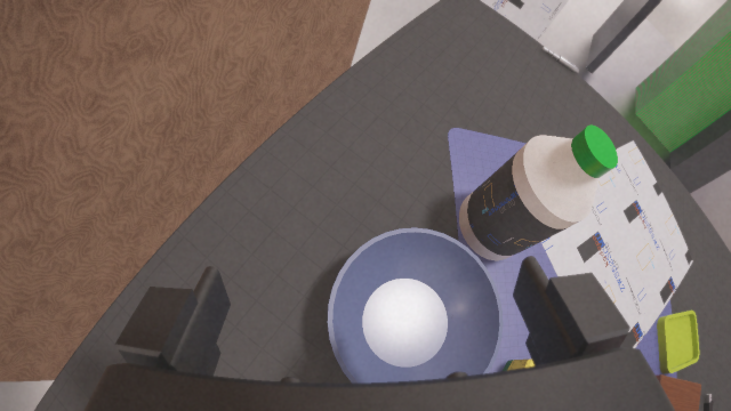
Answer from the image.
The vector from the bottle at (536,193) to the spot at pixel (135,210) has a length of 44.0 centimetres.
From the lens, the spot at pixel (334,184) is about 27.5 centimetres away.
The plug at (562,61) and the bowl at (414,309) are 42.7 centimetres apart.
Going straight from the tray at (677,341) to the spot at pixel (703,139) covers 203.3 centimetres.
